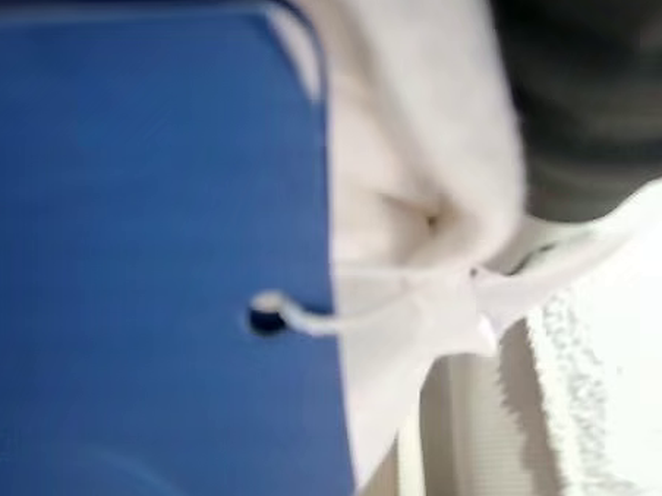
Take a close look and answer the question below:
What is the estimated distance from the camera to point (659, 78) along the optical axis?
5.9 cm

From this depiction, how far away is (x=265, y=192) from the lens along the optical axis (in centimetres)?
7.3

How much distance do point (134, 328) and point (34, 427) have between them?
0.023m

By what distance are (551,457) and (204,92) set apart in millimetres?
360

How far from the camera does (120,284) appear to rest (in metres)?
0.075

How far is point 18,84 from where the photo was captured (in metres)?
0.063

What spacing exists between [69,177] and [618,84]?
0.257ft

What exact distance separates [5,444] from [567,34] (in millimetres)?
105

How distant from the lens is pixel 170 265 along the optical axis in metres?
0.075

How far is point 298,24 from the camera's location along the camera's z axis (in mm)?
65

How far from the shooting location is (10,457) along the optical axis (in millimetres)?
79

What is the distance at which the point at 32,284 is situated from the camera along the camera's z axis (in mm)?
73

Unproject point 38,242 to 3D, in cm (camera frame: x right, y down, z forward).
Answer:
(-4.2, -0.1, 7.0)

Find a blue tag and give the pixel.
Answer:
[95,275]

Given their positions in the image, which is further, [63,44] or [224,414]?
[224,414]

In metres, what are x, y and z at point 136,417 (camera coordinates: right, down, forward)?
(-0.033, 0.029, 0.083)
